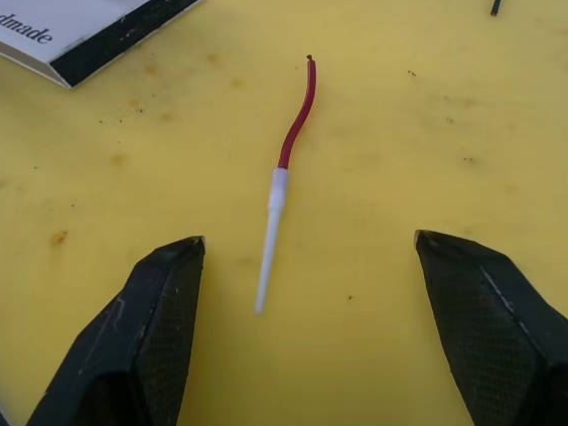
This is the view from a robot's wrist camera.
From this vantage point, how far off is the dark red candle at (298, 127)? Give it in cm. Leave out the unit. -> 13.3
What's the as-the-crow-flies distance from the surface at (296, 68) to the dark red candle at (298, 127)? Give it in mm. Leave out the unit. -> 35
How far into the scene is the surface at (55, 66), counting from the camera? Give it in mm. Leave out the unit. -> 140
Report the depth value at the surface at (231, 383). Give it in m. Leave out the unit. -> 0.086
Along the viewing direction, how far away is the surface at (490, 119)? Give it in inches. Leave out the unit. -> 5.6
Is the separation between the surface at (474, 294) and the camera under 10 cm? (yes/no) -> yes
